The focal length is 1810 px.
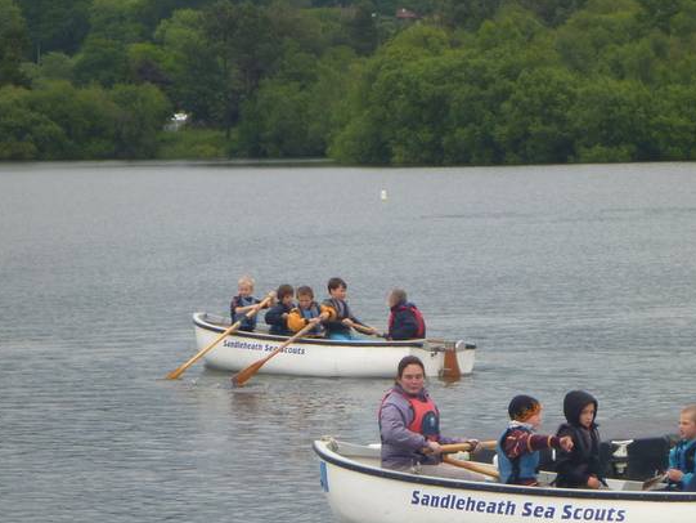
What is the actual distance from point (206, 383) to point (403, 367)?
1721cm

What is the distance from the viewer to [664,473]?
72.8 ft

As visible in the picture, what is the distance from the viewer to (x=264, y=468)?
28.7m

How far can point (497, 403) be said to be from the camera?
112 feet

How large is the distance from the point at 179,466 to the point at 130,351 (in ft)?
56.2

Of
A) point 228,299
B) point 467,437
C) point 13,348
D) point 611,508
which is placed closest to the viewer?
point 611,508

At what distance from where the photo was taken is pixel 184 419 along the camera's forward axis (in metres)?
34.3

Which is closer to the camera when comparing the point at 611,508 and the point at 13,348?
the point at 611,508

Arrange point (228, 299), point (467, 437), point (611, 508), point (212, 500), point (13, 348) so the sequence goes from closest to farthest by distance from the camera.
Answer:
point (611, 508), point (212, 500), point (467, 437), point (13, 348), point (228, 299)

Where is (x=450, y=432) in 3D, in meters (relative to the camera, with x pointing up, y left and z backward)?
(-2.94, -1.78, -31.13)

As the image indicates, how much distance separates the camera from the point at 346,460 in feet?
74.9

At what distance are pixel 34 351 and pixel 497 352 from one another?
11.9 metres

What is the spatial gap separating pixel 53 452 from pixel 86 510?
5.15 meters

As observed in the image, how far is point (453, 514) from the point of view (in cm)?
2205

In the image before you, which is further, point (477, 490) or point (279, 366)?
point (279, 366)

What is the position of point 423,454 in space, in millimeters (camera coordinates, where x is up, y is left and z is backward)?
(-2409, -949, -22579)

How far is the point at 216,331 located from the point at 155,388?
2291 millimetres

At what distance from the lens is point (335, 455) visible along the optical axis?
75.6ft

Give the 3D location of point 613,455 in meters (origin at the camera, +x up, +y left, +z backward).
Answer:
(-2.67, -3.66, -24.79)

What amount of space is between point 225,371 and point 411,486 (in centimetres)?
1880

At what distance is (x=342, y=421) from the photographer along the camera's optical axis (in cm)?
3318

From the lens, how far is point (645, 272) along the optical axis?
65.8 meters

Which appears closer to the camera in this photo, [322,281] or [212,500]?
[212,500]
